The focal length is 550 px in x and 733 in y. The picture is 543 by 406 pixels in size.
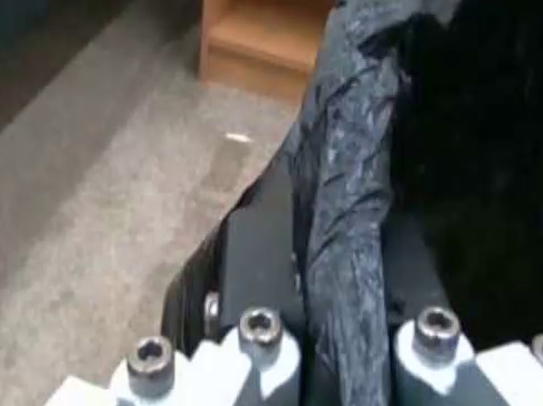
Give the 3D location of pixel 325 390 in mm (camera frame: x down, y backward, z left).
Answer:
(23, -90, -9)

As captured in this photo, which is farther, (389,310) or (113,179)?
(113,179)

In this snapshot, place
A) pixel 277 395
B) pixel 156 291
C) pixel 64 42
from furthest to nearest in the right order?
pixel 64 42 → pixel 156 291 → pixel 277 395

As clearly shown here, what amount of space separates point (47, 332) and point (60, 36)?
59.9 cm

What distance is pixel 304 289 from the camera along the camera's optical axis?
10.0 cm

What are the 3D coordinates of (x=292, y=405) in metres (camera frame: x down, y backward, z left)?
(0.025, -0.091, -0.003)

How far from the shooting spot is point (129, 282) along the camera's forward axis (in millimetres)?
666

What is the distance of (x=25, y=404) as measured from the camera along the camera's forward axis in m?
0.540

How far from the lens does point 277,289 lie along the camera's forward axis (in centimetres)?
10.0

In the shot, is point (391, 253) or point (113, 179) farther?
point (113, 179)

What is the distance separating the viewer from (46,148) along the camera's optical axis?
2.677ft

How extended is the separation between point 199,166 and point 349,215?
29.57 inches

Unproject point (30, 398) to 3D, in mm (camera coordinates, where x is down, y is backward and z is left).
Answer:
(148, -544, 243)

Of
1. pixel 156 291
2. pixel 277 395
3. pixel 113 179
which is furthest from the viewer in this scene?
pixel 113 179

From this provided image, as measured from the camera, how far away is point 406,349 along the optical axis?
90mm

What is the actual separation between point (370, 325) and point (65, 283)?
2.034 ft

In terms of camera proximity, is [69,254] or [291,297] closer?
[291,297]

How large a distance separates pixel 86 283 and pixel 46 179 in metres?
0.181

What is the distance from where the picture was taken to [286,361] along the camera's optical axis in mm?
90

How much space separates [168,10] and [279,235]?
116.0 centimetres

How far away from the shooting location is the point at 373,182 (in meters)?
0.104

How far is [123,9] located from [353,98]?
1158mm

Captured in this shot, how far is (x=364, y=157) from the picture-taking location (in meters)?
0.105
